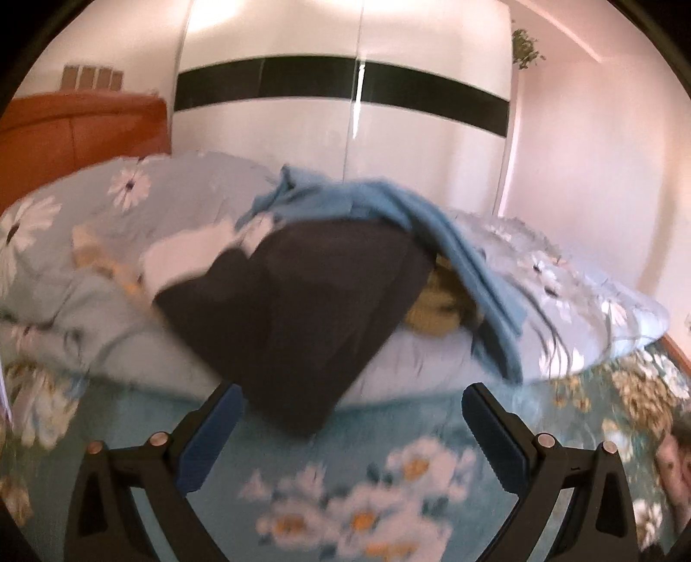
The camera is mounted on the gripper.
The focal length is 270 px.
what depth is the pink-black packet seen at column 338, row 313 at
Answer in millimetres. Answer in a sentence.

No pink-black packet in view, so I can't say.

How much distance separates the camera from the blue garment seen at column 454, row 255 in millimetres? Answer in a sentence.

It's 269 mm away.

Estimate how far from the lens the dark garment seen at column 298, row 311 is. Answer in millimetres. Tell me briefly.

Somewhere near 219 mm.

Is pixel column 287, row 311 located more distant from the camera compared to pixel column 402, row 385? Reply YES or NO.

NO

